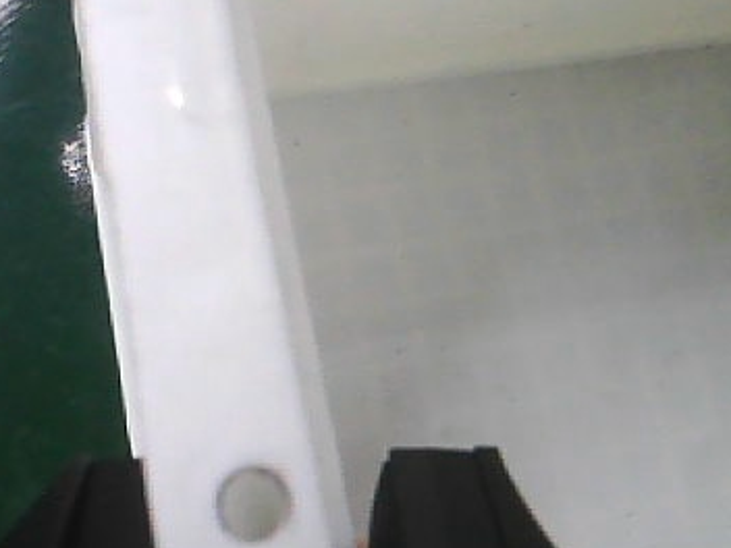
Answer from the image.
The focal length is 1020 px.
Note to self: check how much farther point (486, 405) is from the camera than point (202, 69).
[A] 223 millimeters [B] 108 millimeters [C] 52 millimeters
[A]
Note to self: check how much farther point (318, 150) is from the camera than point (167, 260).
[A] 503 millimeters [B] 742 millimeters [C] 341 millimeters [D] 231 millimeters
[D]
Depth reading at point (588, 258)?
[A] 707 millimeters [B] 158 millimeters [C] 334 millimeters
[C]
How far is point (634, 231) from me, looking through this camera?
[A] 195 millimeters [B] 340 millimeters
[B]
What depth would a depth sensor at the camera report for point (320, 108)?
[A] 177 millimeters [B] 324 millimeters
[B]
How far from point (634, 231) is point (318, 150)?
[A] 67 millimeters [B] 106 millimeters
[B]
